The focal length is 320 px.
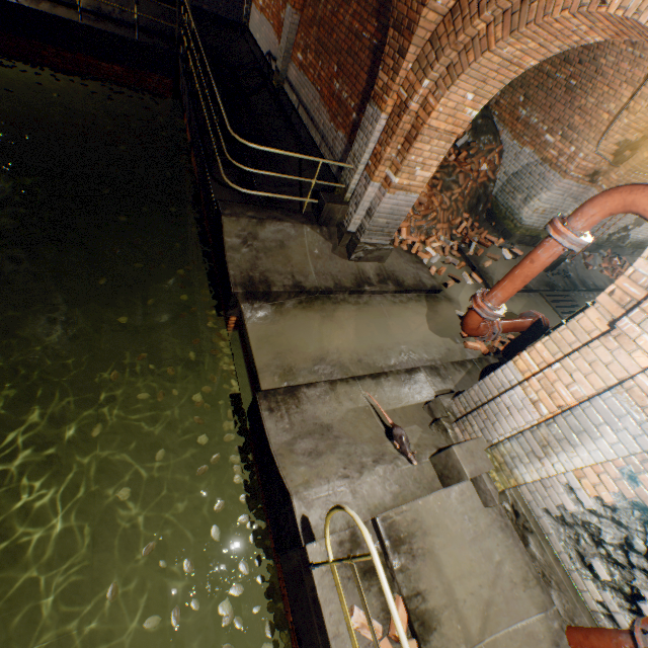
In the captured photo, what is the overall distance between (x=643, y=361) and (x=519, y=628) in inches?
107

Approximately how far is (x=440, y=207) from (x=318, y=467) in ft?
23.3

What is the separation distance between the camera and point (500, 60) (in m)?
3.73

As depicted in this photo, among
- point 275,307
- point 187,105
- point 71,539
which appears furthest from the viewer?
point 187,105

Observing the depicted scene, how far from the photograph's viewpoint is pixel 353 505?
10.6ft

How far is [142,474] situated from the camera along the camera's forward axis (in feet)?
23.5

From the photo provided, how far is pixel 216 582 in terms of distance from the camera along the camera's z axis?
6160 millimetres

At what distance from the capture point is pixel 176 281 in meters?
10.1

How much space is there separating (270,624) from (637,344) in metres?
4.50

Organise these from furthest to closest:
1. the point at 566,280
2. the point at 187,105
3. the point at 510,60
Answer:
1. the point at 566,280
2. the point at 187,105
3. the point at 510,60

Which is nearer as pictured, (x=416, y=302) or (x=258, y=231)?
(x=258, y=231)

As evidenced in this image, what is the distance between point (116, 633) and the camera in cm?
571

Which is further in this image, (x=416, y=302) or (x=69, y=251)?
(x=69, y=251)

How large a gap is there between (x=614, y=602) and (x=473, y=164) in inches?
353

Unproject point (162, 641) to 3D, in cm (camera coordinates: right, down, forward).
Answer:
(-286, 562, 574)

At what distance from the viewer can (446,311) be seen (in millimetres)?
6641

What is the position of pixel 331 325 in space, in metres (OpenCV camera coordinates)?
(0.12, 0.02, 5.27)

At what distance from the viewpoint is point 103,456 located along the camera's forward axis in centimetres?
720

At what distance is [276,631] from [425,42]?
302 inches

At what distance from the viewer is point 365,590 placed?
3.07 metres

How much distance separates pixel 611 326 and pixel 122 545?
8590 mm

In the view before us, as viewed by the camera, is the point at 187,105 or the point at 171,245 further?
the point at 171,245

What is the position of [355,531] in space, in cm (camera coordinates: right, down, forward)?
(33, 214, 335)
